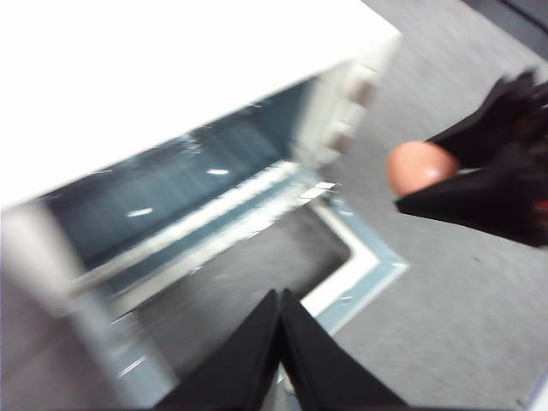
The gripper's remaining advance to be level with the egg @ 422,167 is 11.5 centimetres.
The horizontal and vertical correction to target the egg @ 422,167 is 8.1 centimetres to the right and 1.3 centimetres up.
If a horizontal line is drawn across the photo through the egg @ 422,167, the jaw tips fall below it.
